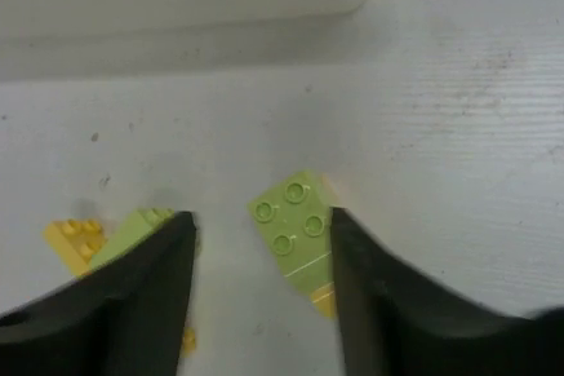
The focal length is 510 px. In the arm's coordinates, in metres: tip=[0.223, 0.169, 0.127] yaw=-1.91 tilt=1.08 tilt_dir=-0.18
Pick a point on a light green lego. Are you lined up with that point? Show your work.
Light green lego: pixel (293, 212)
Spot straight below the gripper: (318, 228)
Error right in the image: about -0.010 m
Error up in the image: about 0.007 m
Image right, in the arm's axes = (cos(yaw), sin(yaw)) = (cos(-1.91), sin(-1.91)) = (-0.333, -0.943)
Image up, in the arm's axes = (-sin(yaw), cos(yaw)) = (0.943, -0.333)
Move = error right * image right + error up * image up = -0.010 * (-0.333, -0.943) + 0.007 * (0.943, -0.333) = (0.010, 0.007) m
Target = tip + move = (0.223, 0.169) + (0.010, 0.007) = (0.233, 0.176) m
Length of the move = sqrt(0.010^2 + 0.007^2) = 0.012 m
Lined up (within 0.02 m)? 0.012 < 0.02, so yes
